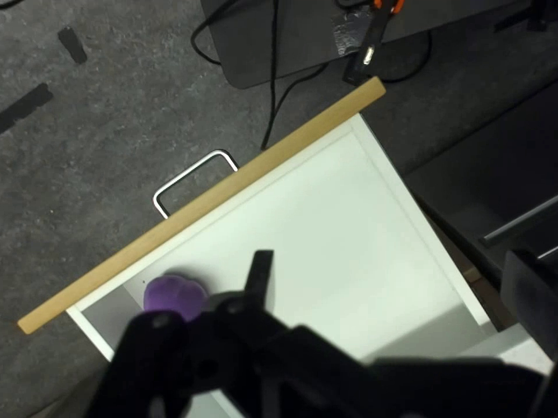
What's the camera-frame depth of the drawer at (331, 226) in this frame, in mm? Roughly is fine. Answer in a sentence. It's roughly 515 millimetres from the lens.
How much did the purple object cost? I can't tell its price from a photo.
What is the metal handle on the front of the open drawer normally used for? It is normally used for pulling the drawer open and pushing it shut.
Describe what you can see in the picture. I see an open white drawer with a wooden front and a metal handle above a dark grey floor, with a purple object inside it, black cables nearby and my dark gripper at the bottom of the view.
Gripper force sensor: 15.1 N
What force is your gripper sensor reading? My gripper force sensor is reading 15.1 N.
